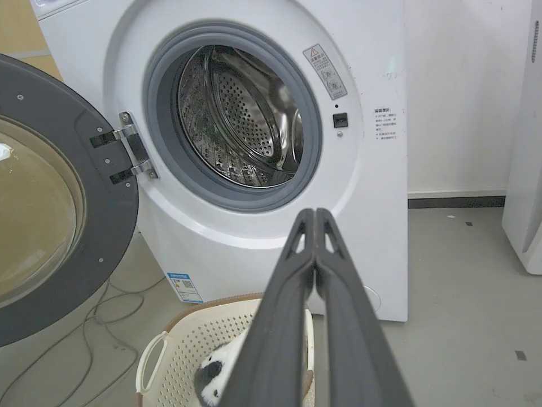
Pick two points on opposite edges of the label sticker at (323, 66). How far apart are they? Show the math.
Physical size ≈ 7.9 cm
Endpoints: (311, 47), (341, 96)
Size in pixels = √((341 − 311)² + (96 − 47)²) = 57 px
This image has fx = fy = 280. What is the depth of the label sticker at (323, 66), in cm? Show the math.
Depth = focal length × physical size ÷ size in pixels = 280 × 7.9 ÷ 57 = 38.8 cm
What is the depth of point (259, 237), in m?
0.594
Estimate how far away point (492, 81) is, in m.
0.759
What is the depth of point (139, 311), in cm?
82.4
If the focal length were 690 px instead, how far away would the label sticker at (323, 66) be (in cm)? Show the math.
Depth = focal length × physical size ÷ size in pixels = 690 × 7.9 ÷ 57 = 95.6 cm
